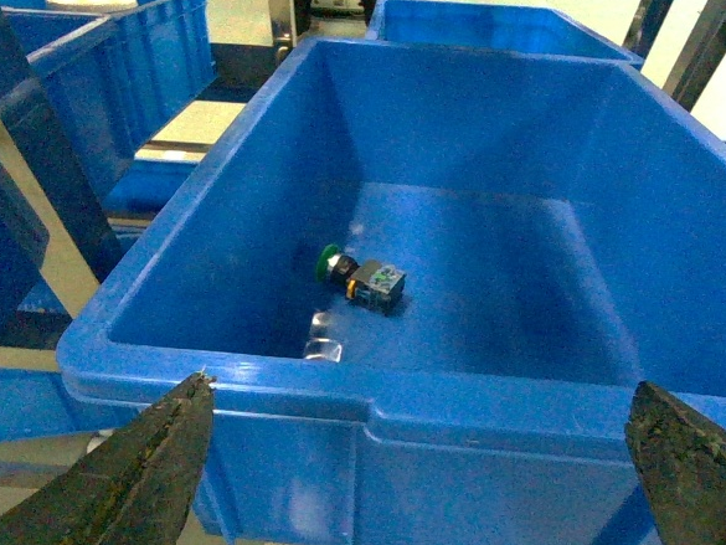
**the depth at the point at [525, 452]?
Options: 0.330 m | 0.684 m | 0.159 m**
0.159 m

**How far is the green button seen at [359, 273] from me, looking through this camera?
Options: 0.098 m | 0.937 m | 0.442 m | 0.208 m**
0.442 m

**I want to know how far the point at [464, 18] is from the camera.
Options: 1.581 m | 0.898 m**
0.898 m

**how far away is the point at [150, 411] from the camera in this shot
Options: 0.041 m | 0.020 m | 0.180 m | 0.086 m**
0.086 m

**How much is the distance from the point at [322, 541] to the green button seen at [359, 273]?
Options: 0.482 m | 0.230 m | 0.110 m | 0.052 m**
0.230 m

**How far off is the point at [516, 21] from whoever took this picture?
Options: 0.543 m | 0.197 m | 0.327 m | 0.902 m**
0.902 m

